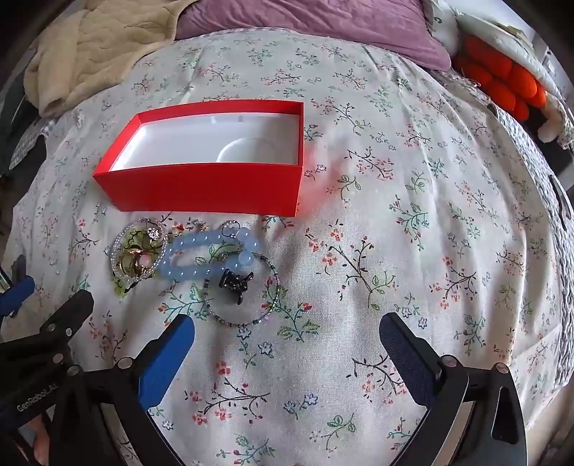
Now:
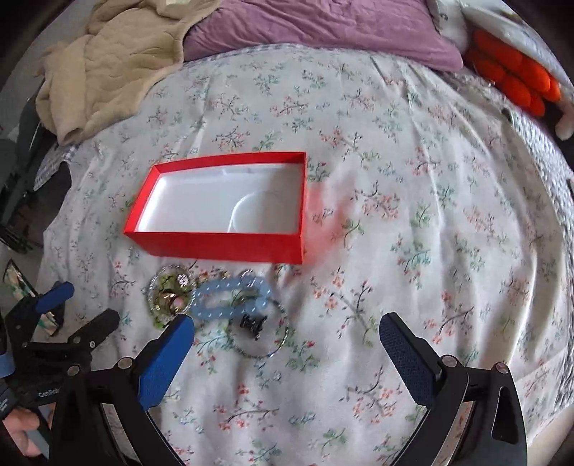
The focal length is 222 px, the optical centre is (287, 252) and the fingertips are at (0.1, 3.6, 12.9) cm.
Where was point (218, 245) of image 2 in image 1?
[200, 186]
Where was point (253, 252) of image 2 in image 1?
[238, 200]
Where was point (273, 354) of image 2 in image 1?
[260, 321]
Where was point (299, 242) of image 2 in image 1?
[298, 179]
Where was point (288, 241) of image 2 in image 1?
[284, 177]
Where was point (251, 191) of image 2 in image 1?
[241, 137]
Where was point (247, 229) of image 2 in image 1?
[239, 160]
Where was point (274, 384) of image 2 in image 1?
[262, 359]
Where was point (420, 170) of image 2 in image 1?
[411, 142]
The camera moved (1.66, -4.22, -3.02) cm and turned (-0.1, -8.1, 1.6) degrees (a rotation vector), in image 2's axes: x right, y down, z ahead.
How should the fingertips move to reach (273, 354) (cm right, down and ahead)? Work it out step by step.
Match in image 1: (260, 321)
Lens distortion: too large to triangulate
Depth by eye: about 18.3 cm
Right of the camera: about -1.3 cm
Down from the camera: about 9.2 cm
Offset = (right, down, depth) - fingertips = (-1.3, 9.2, 18.3) - (0.1, 3.6, 12.9) = (-1.4, 5.6, 5.4) cm
Would the fingertips close on that exact spot? no
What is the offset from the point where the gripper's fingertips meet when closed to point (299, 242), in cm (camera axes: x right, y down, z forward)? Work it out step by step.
Match in image 1: (298, 179)
Lens distortion: small
Without the rotation = (298, 179) rotated by (0.1, 8.1, -1.6) degrees = (328, 177)
Disparity in y = 177 - 242 = -65 px
Pixels from centre = 177 - 252 = -75 px
Depth = (focal length * move down - pixels from centre * move ahead) / disparity = (222 * (-4.22) - (-75) * (-3.02)) / (-65) = (-936.84 - 226.5) / (-65) = -1163.34 / (-65) = 17.9 cm
Right of the camera = (x - centre x) * depth / focal length = (299 - 287) * 17.9 / 222 = 1.0 cm
Down from the camera = (y - centre y) * depth / focal length = (242 - 252) * 17.9 / 222 = -0.8 cm
Offset = (right, down, depth) - fingertips = (1.0, -0.8, 17.9) - (0.1, 3.6, 12.9) = (0.9, -4.4, 5.0) cm
Would the fingertips close on that exact spot? no
